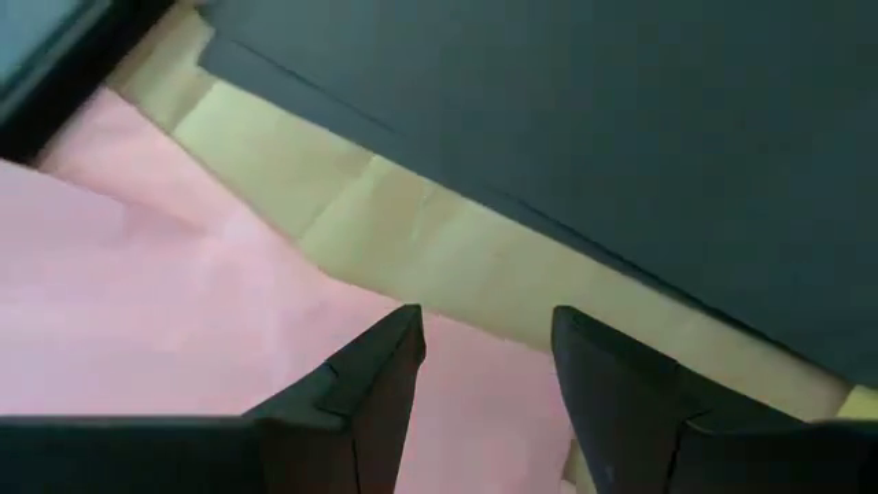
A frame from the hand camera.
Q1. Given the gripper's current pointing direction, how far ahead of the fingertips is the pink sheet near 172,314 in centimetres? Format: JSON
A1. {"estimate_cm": 6.4}

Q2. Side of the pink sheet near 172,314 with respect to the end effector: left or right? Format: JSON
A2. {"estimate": "left"}

